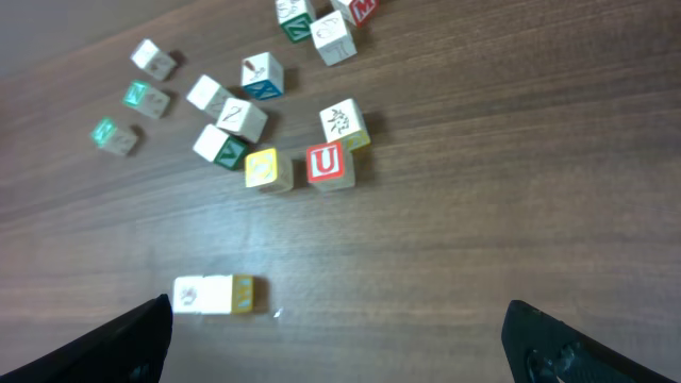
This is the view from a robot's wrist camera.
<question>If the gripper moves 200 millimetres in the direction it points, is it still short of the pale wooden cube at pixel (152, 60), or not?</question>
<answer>Yes</answer>
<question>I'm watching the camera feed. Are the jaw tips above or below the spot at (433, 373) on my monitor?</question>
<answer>Above</answer>
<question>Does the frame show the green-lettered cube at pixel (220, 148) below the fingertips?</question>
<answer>No</answer>
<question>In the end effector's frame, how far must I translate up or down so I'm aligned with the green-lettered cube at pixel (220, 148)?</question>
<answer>Down: 25 millimetres</answer>
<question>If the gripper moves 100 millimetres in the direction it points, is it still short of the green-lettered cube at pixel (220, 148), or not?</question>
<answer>Yes</answer>
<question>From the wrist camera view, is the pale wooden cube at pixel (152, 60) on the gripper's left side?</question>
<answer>Yes</answer>
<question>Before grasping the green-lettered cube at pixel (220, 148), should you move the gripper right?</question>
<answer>No</answer>
